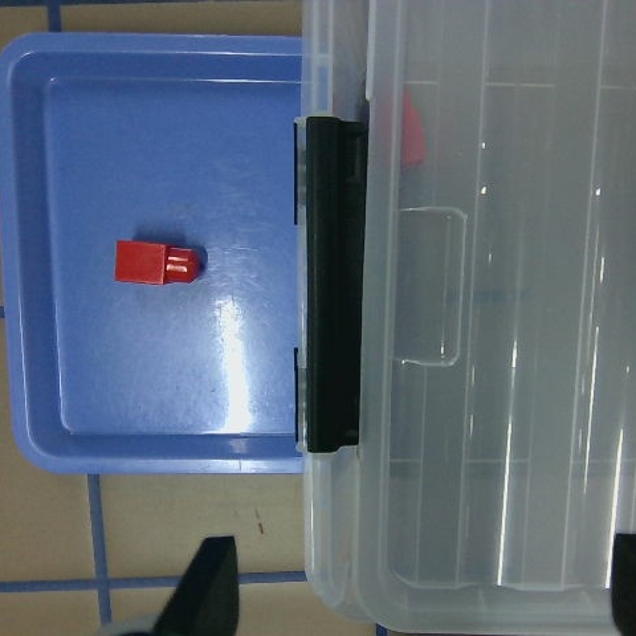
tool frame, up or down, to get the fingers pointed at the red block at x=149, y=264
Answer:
up
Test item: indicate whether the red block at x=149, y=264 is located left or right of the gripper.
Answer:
left
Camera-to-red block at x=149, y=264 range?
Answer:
about 45.9 cm
